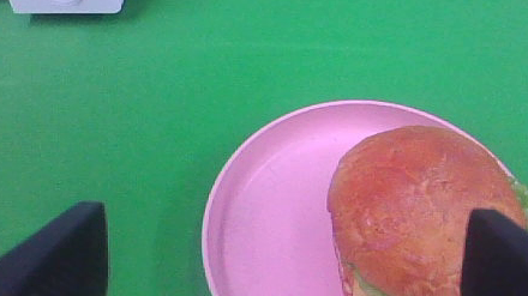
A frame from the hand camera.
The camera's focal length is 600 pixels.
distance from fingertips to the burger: 18.7 cm
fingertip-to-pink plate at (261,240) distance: 26.9 cm
